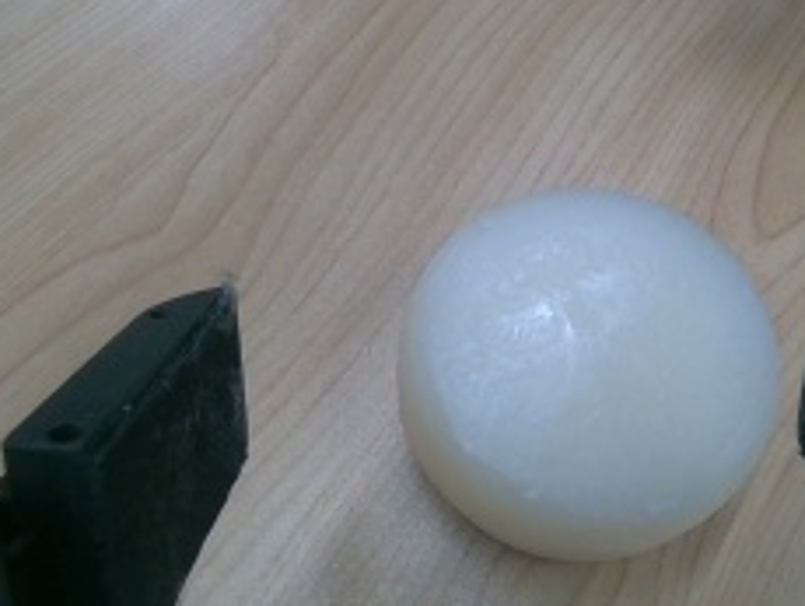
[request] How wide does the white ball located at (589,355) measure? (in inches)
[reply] I'd estimate 2.4 inches.
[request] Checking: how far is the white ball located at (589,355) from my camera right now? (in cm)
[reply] It's about 12.2 centimetres away.
